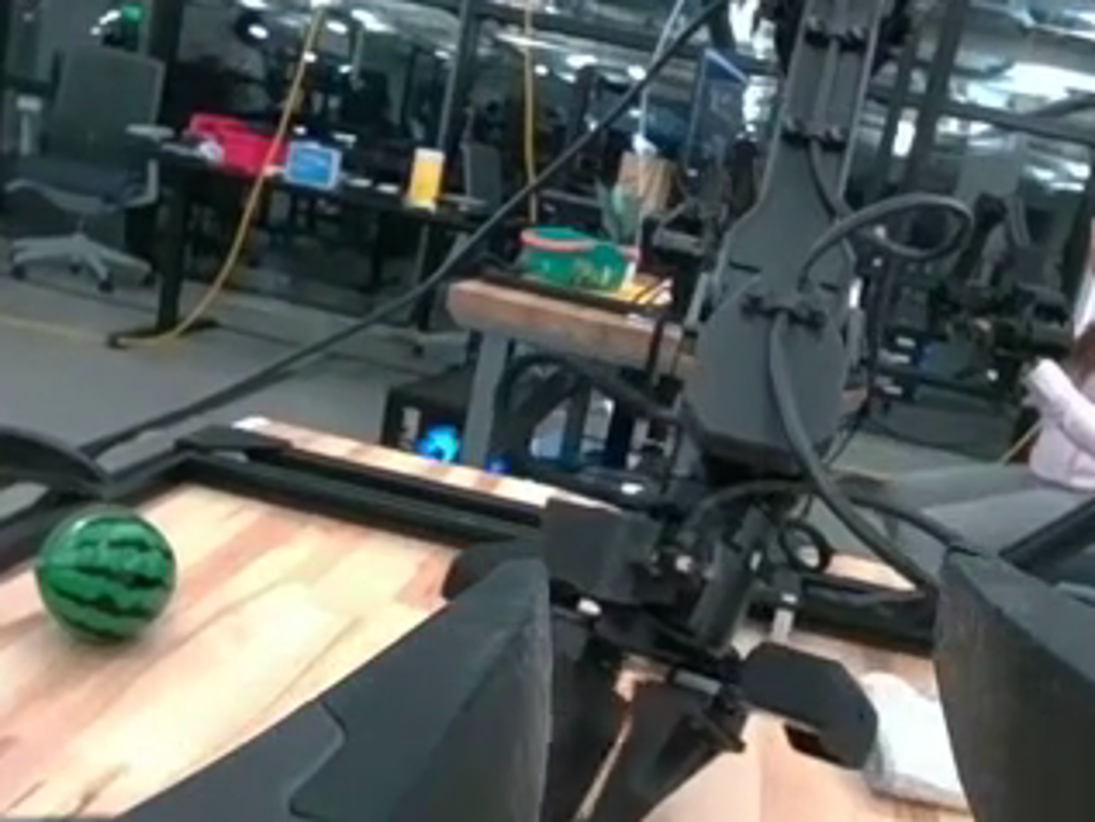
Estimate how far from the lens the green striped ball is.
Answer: 0.517 meters
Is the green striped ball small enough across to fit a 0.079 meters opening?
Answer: yes
